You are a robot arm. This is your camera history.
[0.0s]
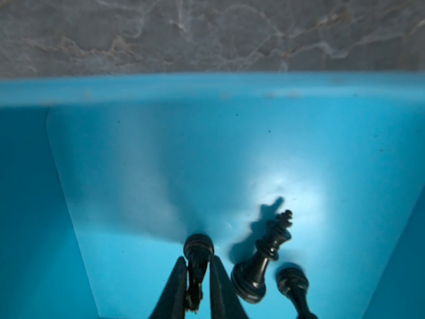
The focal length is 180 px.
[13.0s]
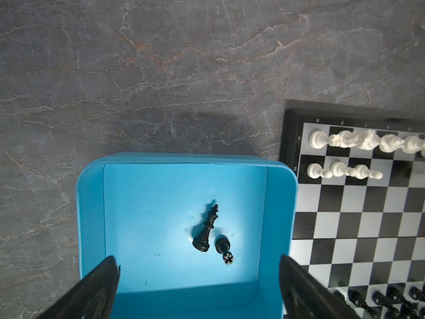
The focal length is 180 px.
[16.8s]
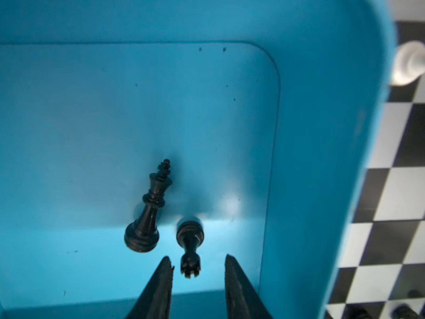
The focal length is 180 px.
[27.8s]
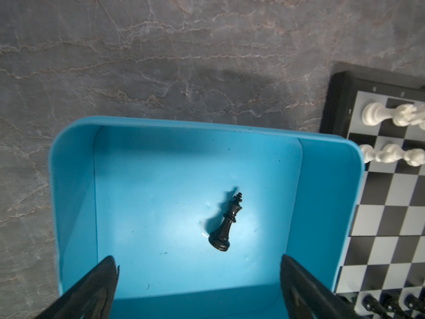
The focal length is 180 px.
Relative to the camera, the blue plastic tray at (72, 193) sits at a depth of 98 mm.
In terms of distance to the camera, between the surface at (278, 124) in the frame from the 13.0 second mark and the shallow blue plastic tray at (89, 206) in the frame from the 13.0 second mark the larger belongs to the surface at (278, 124) in the frame from the 13.0 second mark.
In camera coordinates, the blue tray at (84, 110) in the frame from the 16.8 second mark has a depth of 87 mm.
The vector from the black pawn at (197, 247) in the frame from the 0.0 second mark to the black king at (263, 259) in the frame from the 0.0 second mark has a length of 35 mm.
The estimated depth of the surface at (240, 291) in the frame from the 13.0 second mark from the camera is 228 mm.
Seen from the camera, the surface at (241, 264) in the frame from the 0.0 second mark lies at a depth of 103 mm.
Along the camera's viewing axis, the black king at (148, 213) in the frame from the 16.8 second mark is 95 mm out.
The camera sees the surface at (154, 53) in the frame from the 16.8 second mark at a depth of 85 mm.
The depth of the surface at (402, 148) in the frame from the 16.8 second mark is 102 mm.
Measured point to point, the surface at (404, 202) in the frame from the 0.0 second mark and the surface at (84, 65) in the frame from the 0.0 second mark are 164 mm apart.
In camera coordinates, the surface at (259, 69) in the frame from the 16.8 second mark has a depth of 94 mm.
